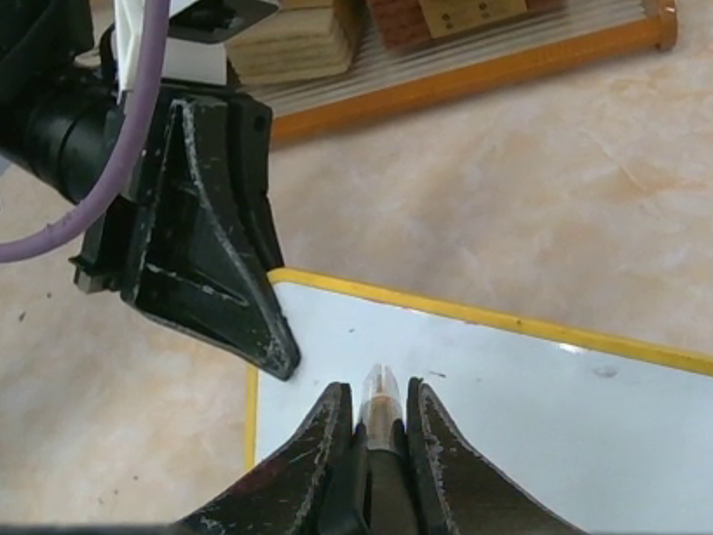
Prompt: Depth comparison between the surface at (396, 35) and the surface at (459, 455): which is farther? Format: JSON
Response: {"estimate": "surface at (396, 35)"}

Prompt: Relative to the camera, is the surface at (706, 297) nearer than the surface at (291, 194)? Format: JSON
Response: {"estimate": true}

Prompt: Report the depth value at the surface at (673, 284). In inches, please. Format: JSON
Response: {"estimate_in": 15.4}

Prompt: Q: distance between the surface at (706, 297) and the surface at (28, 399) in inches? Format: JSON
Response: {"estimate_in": 19.1}

